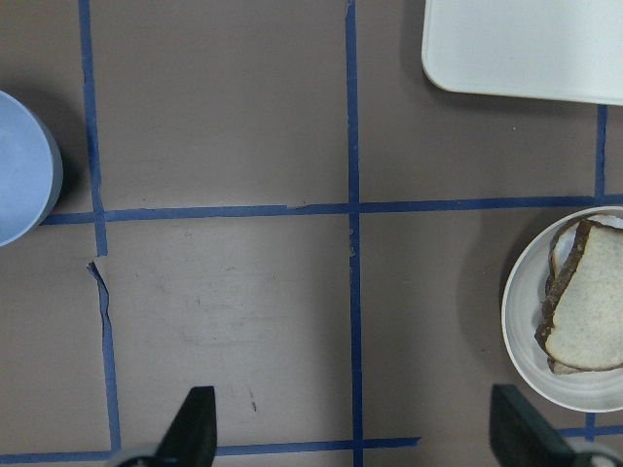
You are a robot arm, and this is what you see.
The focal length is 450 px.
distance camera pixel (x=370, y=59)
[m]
0.42 m.
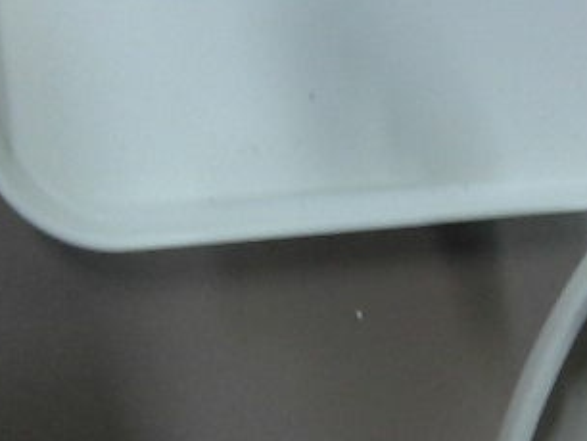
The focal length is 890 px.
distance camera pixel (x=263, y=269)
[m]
0.26 m.
